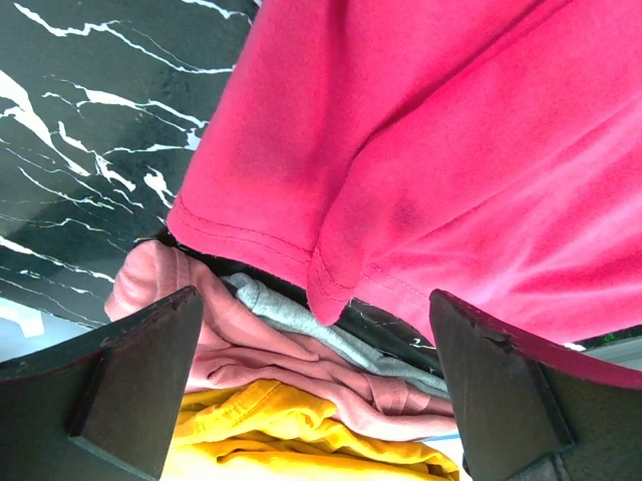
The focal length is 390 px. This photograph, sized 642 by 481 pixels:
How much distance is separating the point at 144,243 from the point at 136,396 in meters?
0.12

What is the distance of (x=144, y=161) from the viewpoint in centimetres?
15.0

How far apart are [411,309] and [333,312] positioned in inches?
2.04

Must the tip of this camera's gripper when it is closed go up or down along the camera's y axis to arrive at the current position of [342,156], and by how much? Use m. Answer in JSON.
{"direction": "up", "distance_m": 0.046}

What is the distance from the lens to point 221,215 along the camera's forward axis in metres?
0.14

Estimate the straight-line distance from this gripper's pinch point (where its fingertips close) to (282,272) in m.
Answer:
0.02

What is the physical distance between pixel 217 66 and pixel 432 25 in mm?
61

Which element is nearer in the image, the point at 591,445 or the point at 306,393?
the point at 591,445

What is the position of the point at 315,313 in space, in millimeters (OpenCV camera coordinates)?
(-3, 27, 151)

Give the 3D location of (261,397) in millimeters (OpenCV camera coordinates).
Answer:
(-31, 76, 195)

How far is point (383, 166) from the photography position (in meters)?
0.11

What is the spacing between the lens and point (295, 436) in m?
0.22

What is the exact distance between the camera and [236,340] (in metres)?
0.21

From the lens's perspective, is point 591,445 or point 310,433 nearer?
point 591,445

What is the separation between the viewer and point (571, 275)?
0.472 feet

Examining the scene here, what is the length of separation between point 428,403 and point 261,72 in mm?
231

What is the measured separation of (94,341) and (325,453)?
199 mm

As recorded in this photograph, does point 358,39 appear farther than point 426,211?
No

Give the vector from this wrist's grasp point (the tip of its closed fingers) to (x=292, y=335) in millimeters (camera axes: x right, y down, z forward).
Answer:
(-15, 32, 70)

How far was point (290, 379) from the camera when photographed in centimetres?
20.9

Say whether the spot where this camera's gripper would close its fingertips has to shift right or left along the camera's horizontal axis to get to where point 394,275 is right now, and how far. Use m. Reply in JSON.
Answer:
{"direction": "right", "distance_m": 0.033}

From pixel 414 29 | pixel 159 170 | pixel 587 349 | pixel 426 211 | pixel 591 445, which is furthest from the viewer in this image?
pixel 587 349

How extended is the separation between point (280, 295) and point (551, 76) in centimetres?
15.9

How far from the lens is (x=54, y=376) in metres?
0.07

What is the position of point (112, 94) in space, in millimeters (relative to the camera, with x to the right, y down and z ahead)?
(-69, -49, 127)

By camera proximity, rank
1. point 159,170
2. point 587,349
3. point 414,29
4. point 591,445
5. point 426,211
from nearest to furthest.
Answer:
point 591,445 < point 414,29 < point 426,211 < point 159,170 < point 587,349

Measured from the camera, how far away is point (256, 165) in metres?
0.12
